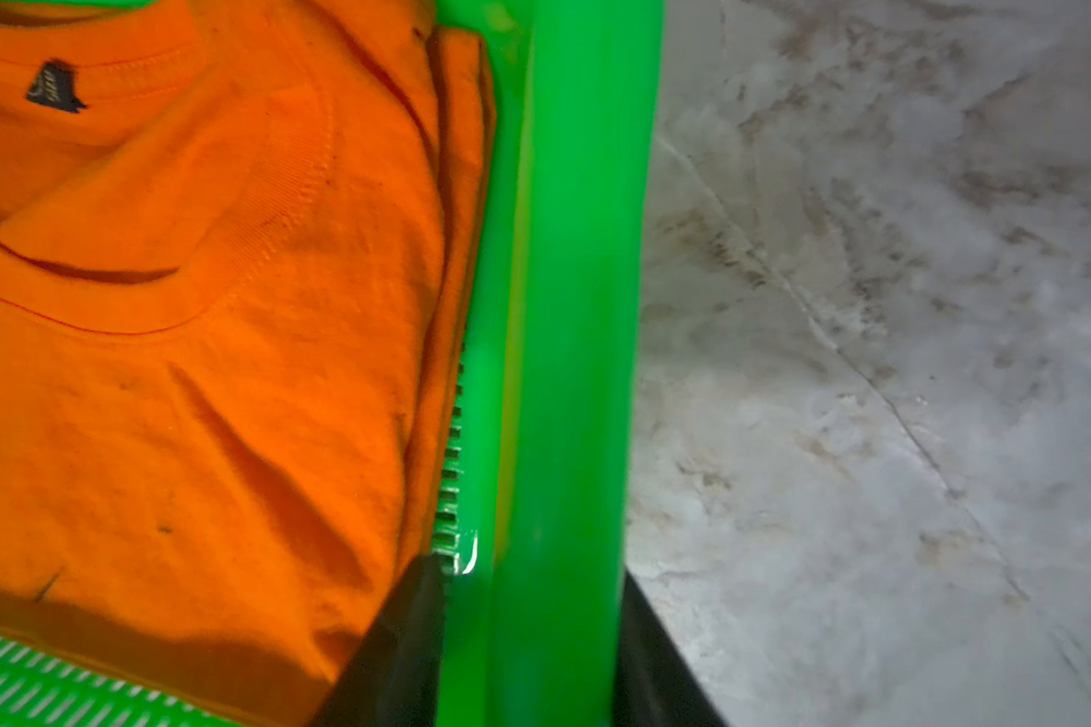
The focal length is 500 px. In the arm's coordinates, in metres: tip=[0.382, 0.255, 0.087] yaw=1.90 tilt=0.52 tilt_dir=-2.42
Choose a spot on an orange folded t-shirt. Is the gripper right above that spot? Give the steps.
Orange folded t-shirt: at (122, 353)
Spot straight below the gripper: (565, 466)
Error right in the picture ≈ -0.133 m
Error up in the picture ≈ 0.034 m
Picture right, in the arm's axes = (cos(yaw), sin(yaw)) = (cos(1.90), sin(1.90)) = (-0.323, 0.946)
Picture up, in the arm's axes = (-sin(yaw), cos(yaw)) = (-0.946, -0.323)
Move = error right × picture right + error up × picture up = -0.133 × (-0.323, 0.946) + 0.034 × (-0.946, -0.323) = (0.011, -0.137) m
Goal = tip + move = (0.382, 0.255) + (0.011, -0.137) = (0.393, 0.118) m
Length of the move = √(0.011² + (-0.137)²) = 0.137 m
Lined up (within 0.02 m)? 0.137 ≥ 0.02, so no
